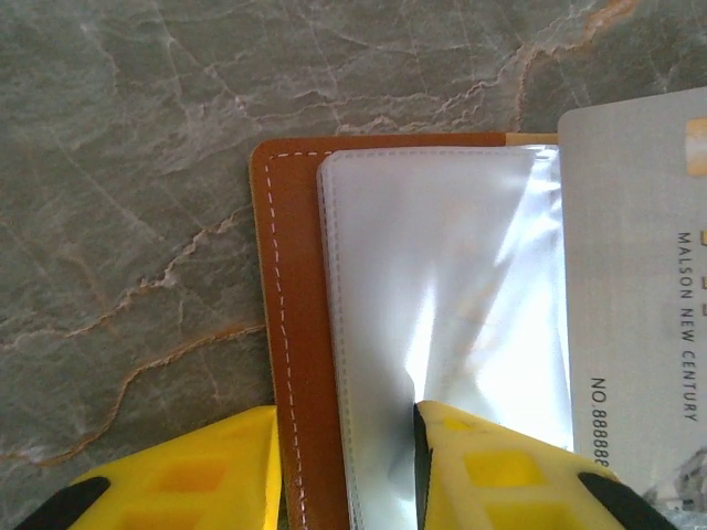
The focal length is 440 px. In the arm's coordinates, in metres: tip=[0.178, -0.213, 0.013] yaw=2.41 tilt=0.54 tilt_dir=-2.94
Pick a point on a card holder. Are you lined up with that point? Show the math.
Card holder: at (292, 332)
Going straight down, the gripper lands at: (353, 426)
Error right in the image ≈ -0.013 m
Error up in the image ≈ 0.022 m
Image right, in the arm's axes = (cos(yaw), sin(yaw)) = (cos(2.41), sin(2.41)) = (-0.744, 0.668)
Image up, in the arm's axes = (-sin(yaw), cos(yaw)) = (-0.668, -0.744)
Move = error right · image right + error up · image up = -0.013 · (-0.744, 0.668) + 0.022 · (-0.668, -0.744) = (-0.005, -0.025) m
Goal = tip + move = (0.178, -0.213) + (-0.005, -0.025) = (0.173, -0.238) m
Length of the move = √((-0.005)² + (-0.025)²) = 0.025 m
Lined up (within 0.02 m)? 0.025 ≥ 0.02, so no
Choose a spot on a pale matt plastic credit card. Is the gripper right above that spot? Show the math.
Pale matt plastic credit card: at (635, 276)
Going straight down, the gripper lands at: (353, 426)
Error right in the image ≈ 0.058 m
Error up in the image ≈ 0.032 m
Image right, in the arm's axes = (cos(yaw), sin(yaw)) = (cos(2.41), sin(2.41)) = (-0.744, 0.668)
Image up, in the arm's axes = (-sin(yaw), cos(yaw)) = (-0.668, -0.744)
Move = error right · image right + error up · image up = 0.058 · (-0.744, 0.668) + 0.032 · (-0.668, -0.744) = (-0.065, 0.015) m
Goal = tip + move = (0.178, -0.213) + (-0.065, 0.015) = (0.113, -0.198) m
Length of the move = √((-0.065)² + 0.015²) = 0.067 m
Lined up (within 0.02 m)? 0.067 ≥ 0.02, so no
